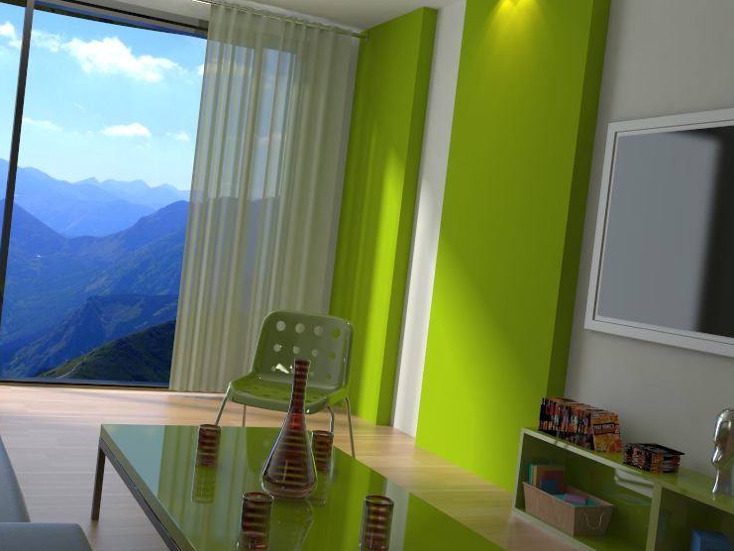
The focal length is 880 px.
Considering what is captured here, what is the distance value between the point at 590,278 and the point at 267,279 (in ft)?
8.50

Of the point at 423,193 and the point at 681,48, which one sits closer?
the point at 681,48

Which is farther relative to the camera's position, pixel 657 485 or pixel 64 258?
pixel 64 258

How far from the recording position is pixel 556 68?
4.26 m

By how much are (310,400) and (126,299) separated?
8.39m

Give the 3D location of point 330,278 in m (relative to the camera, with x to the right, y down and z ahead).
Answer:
(-0.27, 0.02, 6.32)

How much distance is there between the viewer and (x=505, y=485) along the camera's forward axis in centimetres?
432

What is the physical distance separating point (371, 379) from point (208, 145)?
73.0 inches

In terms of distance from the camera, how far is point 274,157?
593 cm

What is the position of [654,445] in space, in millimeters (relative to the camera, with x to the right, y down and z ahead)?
(1110, 658, 3464)

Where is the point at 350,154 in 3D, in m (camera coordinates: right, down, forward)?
(-0.12, -0.86, 6.25)

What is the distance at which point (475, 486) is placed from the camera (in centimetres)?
433

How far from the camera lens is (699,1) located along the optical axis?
3634mm

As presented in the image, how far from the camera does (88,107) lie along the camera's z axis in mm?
11343

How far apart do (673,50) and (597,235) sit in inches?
33.2

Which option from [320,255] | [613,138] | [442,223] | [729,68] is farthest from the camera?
[320,255]

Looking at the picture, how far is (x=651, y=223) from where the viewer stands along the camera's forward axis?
3720 millimetres

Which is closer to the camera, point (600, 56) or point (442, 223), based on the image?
point (600, 56)

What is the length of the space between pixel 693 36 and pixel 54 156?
932 cm

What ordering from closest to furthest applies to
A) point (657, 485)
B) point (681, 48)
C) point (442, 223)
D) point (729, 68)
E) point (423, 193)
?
point (657, 485)
point (729, 68)
point (681, 48)
point (442, 223)
point (423, 193)

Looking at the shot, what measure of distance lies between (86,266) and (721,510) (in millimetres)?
9630

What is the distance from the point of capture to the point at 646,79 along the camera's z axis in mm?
3864

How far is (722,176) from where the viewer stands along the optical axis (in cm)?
342
